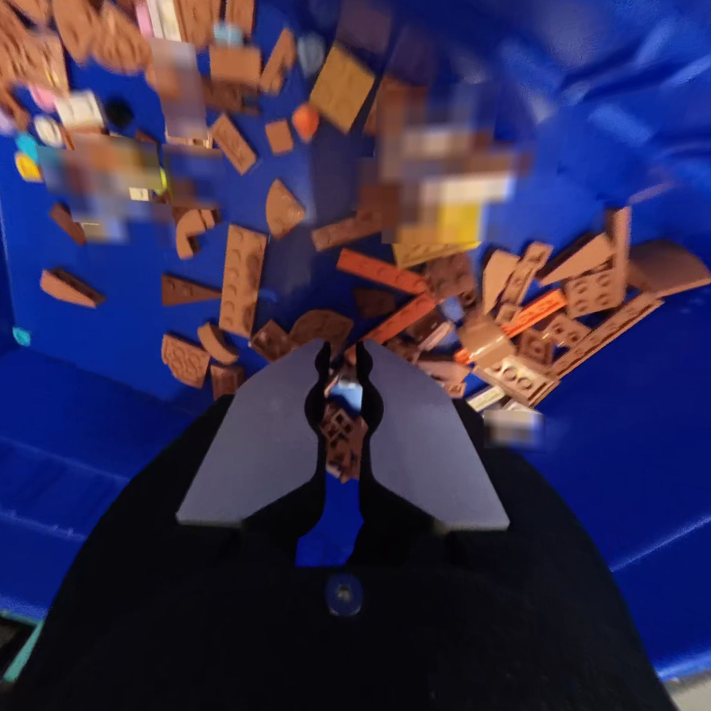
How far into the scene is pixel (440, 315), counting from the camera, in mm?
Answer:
Around 147 mm
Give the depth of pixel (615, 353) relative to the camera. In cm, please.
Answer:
Around 14.0 cm
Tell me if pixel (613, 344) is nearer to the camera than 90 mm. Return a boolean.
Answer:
False
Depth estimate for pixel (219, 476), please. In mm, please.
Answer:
Around 70 mm
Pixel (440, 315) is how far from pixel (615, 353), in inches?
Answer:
Around 2.8 in
